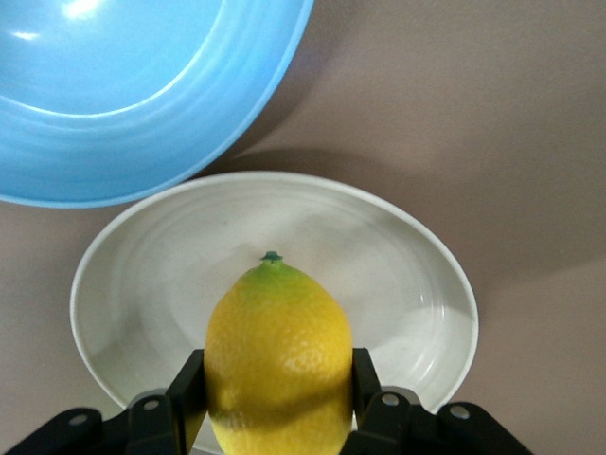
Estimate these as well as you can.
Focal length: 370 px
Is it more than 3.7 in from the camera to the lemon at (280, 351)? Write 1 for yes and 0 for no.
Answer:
1
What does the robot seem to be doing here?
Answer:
Picking up or placing a lemon.
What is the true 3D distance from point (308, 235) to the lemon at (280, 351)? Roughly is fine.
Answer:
~2 in
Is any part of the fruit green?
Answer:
Yes, near its stem.
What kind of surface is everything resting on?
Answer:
Everything rests on a plain, smooth, greyish-beige surface.
